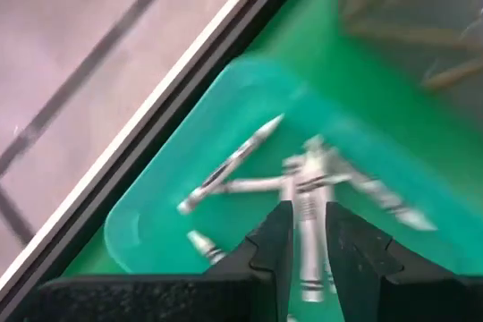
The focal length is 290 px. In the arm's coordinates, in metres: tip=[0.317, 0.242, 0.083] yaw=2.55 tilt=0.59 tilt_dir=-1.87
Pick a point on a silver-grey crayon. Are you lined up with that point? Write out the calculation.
Silver-grey crayon: at (308, 224)
Where the gripper would land: (324, 219)
Error right in the image ≈ -0.009 m
Error up in the image ≈ -0.003 m
Image right, in the arm's axes = (cos(yaw), sin(yaw)) = (cos(2.55), sin(2.55)) = (-0.830, 0.558)
Image up, in the arm's axes = (-sin(yaw), cos(yaw)) = (-0.558, -0.830)
Move = error right · image right + error up · image up = -0.009 · (-0.830, 0.558) + (-0.003) · (-0.558, -0.830) = (0.009, -0.003) m
Target = tip + move = (0.317, 0.242) + (0.009, -0.003) = (0.326, 0.239) m
Length of the move = √(0.009² + (-0.003)²) = 0.009 m
Lined up (within 0.02 m)? 0.009 < 0.02, so yes
